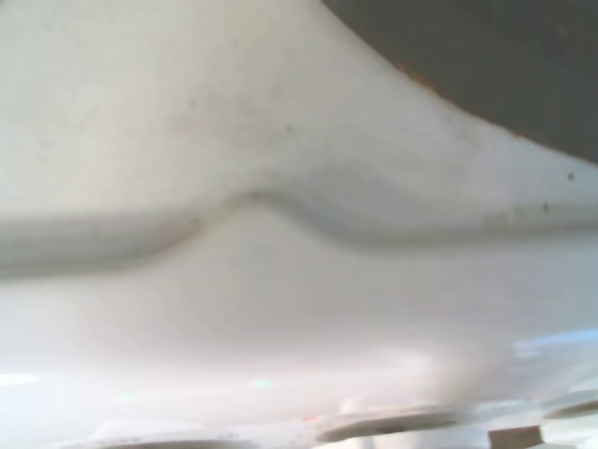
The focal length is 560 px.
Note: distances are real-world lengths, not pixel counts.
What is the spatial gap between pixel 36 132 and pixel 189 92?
0.029 meters

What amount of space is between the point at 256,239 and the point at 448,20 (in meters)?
0.056

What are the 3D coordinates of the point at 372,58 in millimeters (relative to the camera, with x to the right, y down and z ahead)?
(13, -34, 111)

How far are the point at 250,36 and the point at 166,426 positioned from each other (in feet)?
0.267

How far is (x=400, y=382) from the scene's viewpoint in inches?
4.27

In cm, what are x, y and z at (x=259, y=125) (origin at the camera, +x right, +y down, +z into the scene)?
(-0.9, -2.0, 10.9)

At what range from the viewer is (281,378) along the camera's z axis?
10.3 centimetres

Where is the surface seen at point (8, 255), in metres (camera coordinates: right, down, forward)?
(-0.055, 0.005, 0.103)

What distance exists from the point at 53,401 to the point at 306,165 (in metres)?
0.063

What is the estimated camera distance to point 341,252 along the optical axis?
10.0 centimetres

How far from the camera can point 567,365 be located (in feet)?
0.372

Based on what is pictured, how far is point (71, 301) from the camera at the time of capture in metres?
0.095

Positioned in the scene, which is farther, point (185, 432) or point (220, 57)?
point (185, 432)

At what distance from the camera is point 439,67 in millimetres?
110

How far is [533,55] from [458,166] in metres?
0.026

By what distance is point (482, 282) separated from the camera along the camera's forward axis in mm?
102

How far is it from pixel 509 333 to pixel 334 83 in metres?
0.058

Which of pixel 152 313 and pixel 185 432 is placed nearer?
pixel 152 313

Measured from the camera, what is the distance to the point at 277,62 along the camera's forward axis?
109 millimetres

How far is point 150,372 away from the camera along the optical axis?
0.098 m
